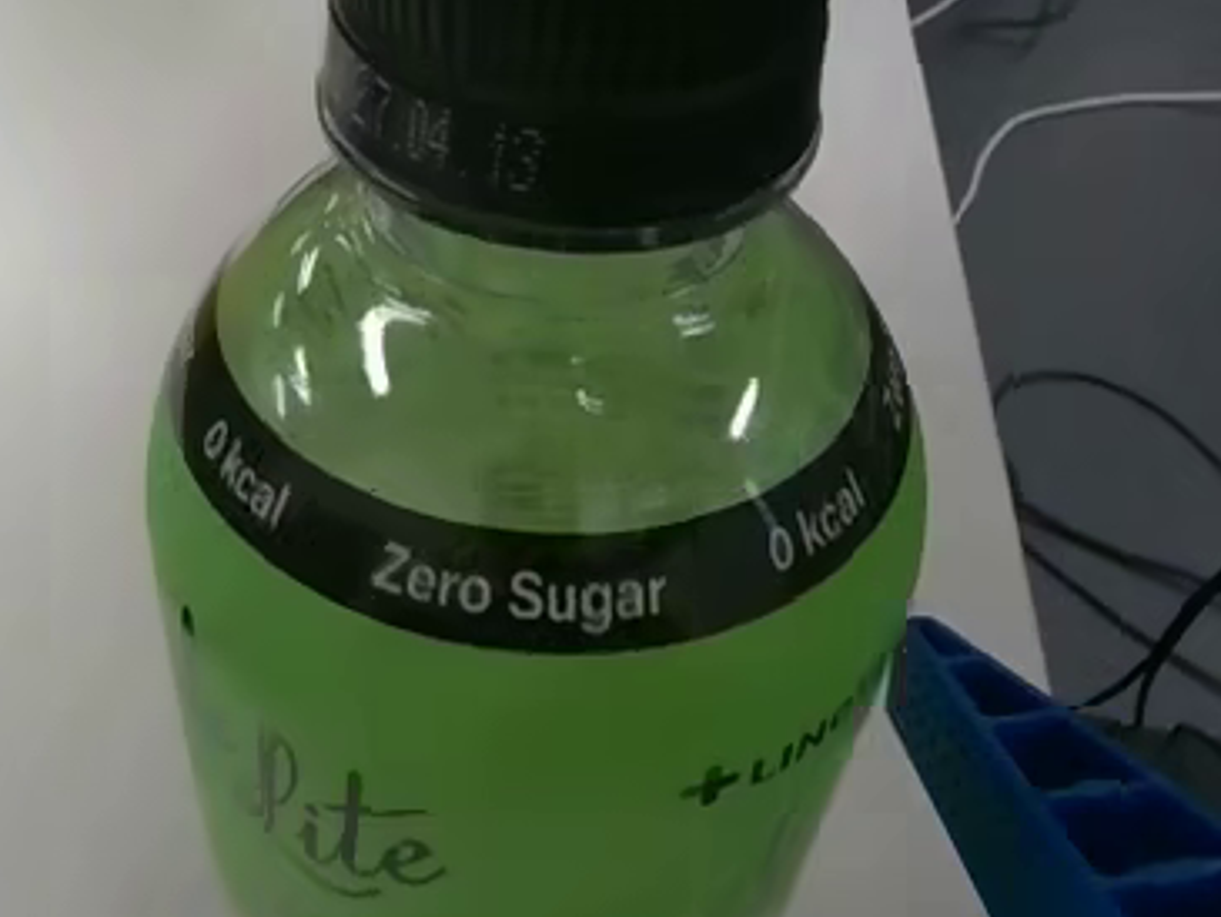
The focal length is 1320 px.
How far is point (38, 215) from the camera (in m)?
0.385
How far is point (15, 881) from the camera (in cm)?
23.5
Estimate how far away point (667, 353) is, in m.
0.083
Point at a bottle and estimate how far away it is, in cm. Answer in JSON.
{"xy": [533, 550], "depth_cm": 8.2}
